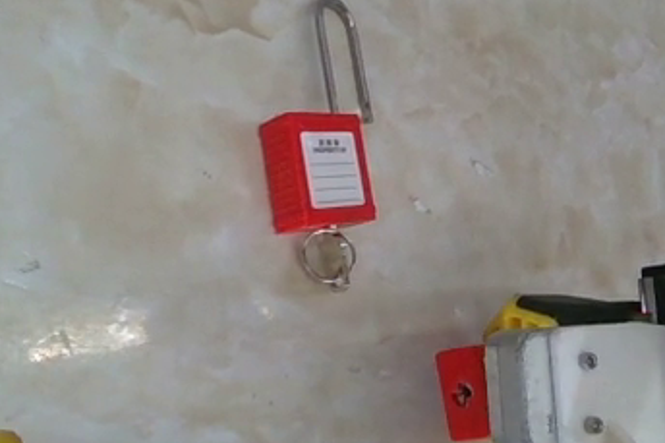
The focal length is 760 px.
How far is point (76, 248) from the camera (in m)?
0.25
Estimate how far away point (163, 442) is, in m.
0.26
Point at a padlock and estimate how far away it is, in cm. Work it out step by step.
Position in the image: (314, 159)
Edges: (262, 145), (362, 141)
Size in pixels = √((362 − 262)² + (145 − 141)²) = 100 px
True size ≈ 4.1 cm
Depth = focal length × true size / size in pixels = 760 × 4.1 / 100 = 31.2 cm
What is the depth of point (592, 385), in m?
0.24
